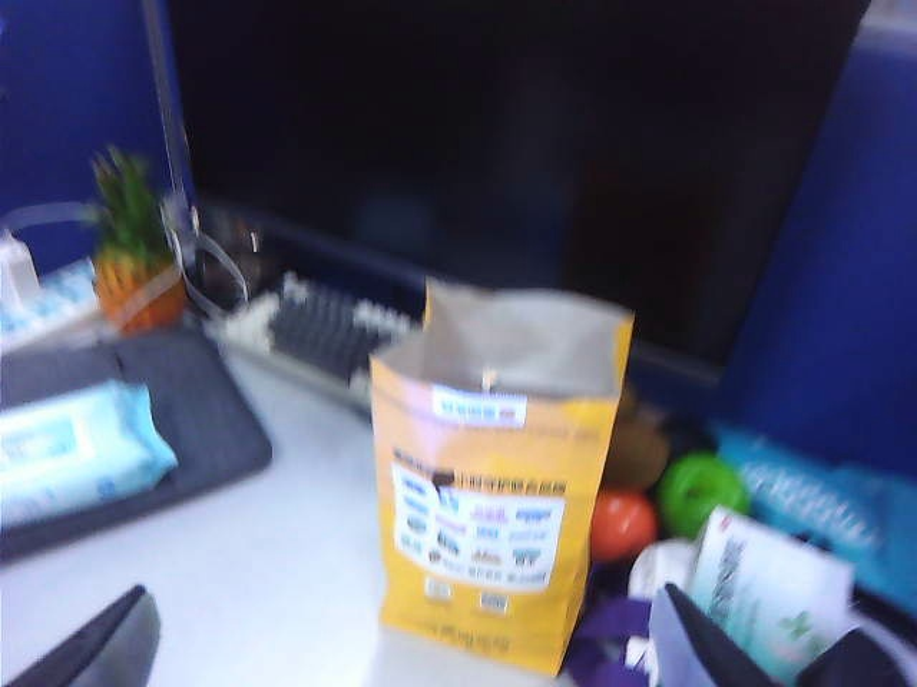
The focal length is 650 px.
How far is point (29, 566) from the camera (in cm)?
55.6
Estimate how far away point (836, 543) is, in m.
0.570
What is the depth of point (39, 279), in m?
0.853
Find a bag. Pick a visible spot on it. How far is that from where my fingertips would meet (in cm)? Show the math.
Where the fingertips would meet: pixel (405, 594), depth ~ 9.6 cm
Bag: pixel (495, 401), depth ~ 36.3 cm
Forward = object depth - fingertip depth = 36.3 - 9.6 = 26.7 cm
Right of the fingertips ~ 2.5 cm
Down from the fingertips ~ -0.4 cm
Total distance = sqrt(forward**2 + right**2 + down**2) = sqrt(26.7**2 + 2.5**2 + (-0.4)**2) = 26.8 cm
